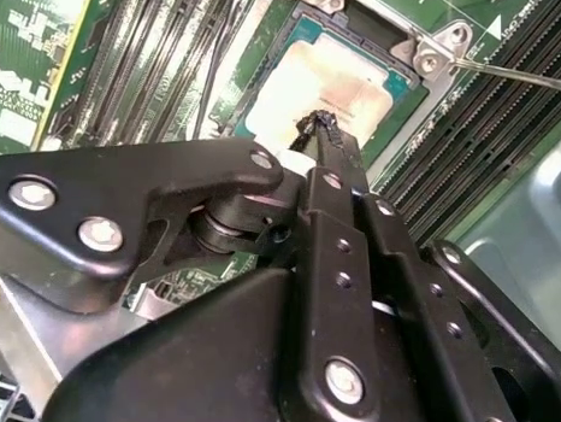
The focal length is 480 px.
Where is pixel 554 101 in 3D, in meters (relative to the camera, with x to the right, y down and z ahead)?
(0.102, -0.041, 0.173)

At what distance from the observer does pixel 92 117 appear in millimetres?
176

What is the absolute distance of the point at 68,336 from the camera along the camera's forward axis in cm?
6.9

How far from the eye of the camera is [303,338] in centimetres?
6.9

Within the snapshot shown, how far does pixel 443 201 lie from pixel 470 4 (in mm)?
80

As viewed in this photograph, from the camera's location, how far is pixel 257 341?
7.4 centimetres

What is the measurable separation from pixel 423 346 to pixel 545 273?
0.11 meters

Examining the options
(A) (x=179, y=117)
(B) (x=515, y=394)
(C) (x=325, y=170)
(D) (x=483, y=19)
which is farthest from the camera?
(A) (x=179, y=117)

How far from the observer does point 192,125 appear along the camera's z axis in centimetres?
18.2

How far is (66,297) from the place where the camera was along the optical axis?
0.07 metres

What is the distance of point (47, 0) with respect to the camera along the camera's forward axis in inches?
6.16

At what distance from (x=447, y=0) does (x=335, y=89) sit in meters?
0.05

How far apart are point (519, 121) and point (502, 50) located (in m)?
0.03

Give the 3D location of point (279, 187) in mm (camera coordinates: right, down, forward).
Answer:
(0, -6, 119)

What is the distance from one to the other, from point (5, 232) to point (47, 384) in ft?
0.07

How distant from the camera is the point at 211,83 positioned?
0.562 ft

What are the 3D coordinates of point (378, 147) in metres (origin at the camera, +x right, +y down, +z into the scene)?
(0.039, -0.025, 0.186)

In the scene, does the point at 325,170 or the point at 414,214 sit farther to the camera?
the point at 414,214

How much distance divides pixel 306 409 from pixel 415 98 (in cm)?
13.9

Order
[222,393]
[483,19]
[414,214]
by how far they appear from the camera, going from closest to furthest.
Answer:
[222,393]
[483,19]
[414,214]

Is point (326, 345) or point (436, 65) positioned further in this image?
point (436, 65)

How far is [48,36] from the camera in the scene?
0.16 meters

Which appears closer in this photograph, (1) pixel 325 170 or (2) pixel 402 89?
(1) pixel 325 170
